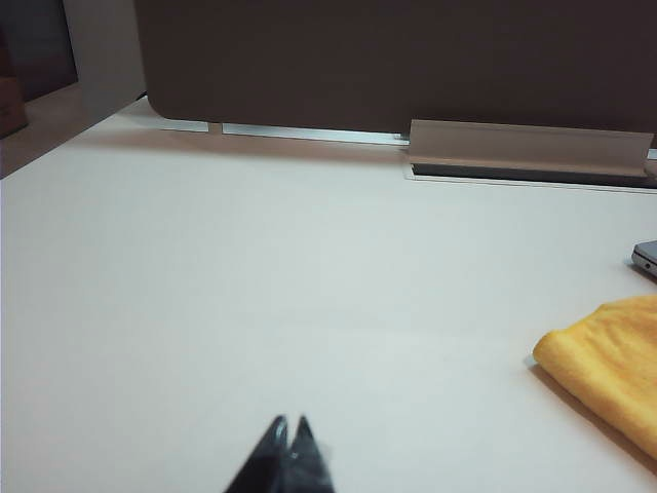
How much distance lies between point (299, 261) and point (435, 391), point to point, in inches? About 7.4 inches.
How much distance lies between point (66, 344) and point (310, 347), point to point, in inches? About 6.8 inches.
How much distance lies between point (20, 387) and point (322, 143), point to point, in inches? About 22.6 inches.
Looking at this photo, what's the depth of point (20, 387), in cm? It's 29.4 centimeters away.
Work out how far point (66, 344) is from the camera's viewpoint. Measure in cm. It's roughly 33.0 centimeters from the lens.
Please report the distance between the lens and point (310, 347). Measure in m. Estimated at 0.339 meters.
